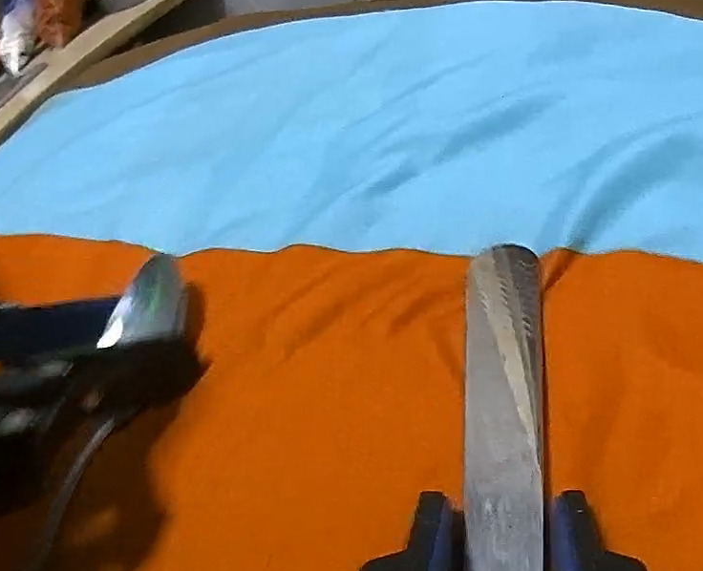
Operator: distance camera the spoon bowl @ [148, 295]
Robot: 18 centimetres.
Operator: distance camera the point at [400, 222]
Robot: 19 centimetres.
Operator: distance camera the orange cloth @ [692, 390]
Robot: 12 centimetres.
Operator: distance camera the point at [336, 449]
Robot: 14 centimetres.
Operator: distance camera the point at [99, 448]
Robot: 16 centimetres.
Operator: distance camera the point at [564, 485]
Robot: 12 centimetres.
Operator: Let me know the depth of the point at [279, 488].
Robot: 14 centimetres.
